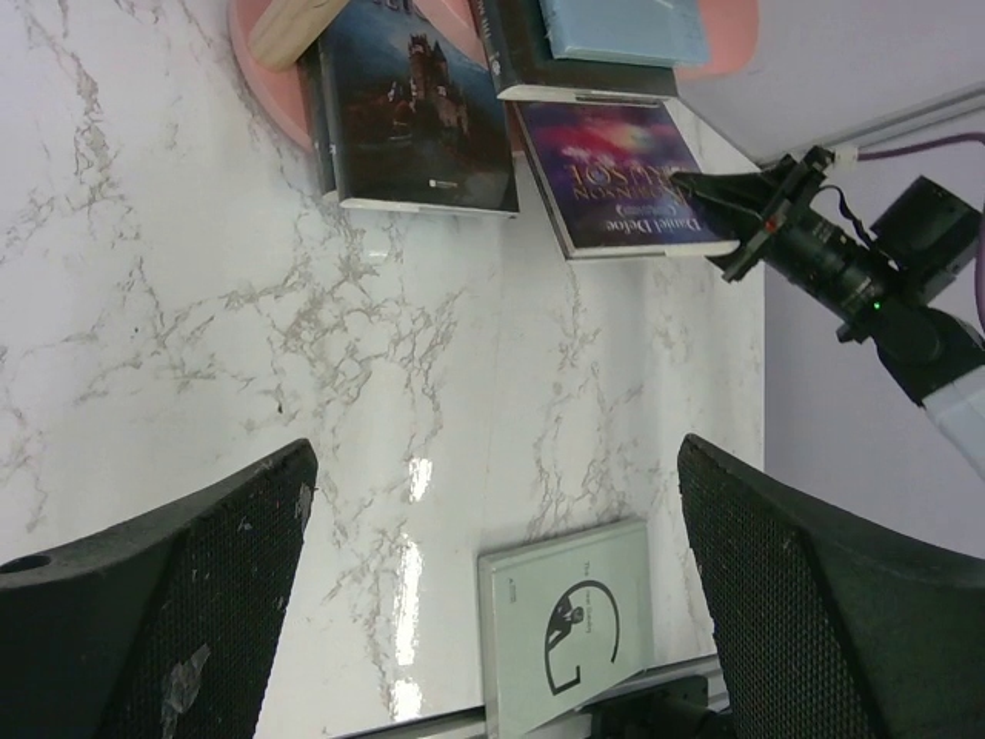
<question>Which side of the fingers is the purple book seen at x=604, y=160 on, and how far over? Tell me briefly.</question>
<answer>Looks like 8.2 cm to the right.</answer>
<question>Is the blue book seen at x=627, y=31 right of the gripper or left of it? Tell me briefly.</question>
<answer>Right.</answer>
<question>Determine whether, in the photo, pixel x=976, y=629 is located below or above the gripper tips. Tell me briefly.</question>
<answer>In the photo, pixel x=976, y=629 is below the gripper tips.</answer>
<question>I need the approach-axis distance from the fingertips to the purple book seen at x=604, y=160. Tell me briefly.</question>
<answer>34.6 cm more.</answer>
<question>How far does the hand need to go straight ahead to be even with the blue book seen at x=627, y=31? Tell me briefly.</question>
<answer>Around 27.1 cm to go.</answer>
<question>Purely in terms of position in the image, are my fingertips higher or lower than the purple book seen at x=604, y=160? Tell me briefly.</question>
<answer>The fingertips are lower in the image.</answer>
